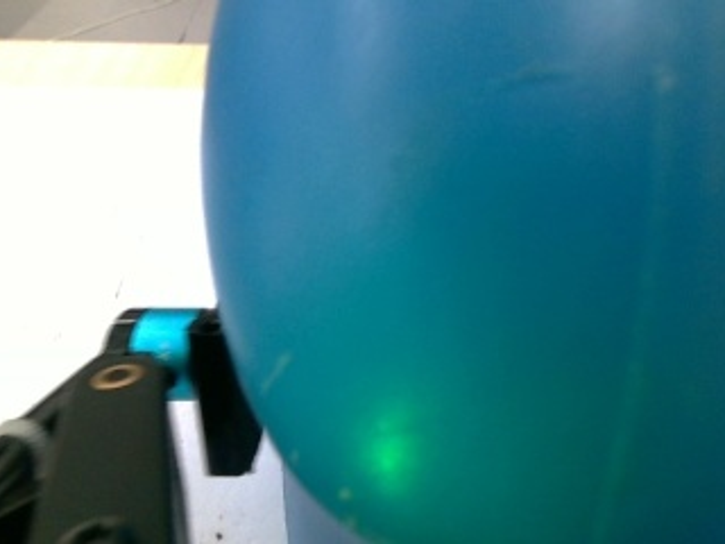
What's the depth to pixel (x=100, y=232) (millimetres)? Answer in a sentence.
It's 244 millimeters away.
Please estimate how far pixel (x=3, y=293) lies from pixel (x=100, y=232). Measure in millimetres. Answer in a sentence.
I get 49 millimeters.
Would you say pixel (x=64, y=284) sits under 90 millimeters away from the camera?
No
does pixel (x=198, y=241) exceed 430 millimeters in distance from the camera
No
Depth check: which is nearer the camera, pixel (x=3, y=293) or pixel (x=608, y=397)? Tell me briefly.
Pixel (x=608, y=397), by the look of it.
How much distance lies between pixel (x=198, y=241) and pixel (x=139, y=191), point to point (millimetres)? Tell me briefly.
Looks like 52 millimeters.
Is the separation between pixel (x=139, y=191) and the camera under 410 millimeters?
Yes
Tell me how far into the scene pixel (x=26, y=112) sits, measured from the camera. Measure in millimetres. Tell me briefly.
Approximately 306 millimeters.
